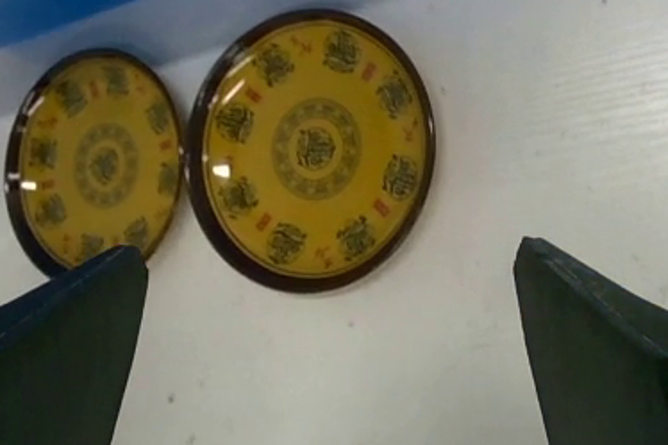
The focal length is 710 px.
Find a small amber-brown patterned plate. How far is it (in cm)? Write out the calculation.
Pixel: (311, 117)
Edges: (311, 11), (311, 290)
Size in the image = 290 − 11 = 279 px
Physical size ≈ 14.8 cm
Depth = focal length × physical size ÷ size in the image = 710 × 14.8 ÷ 279 = 37.7 cm
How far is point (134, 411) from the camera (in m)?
0.429
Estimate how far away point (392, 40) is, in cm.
35.4
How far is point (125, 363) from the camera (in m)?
0.137
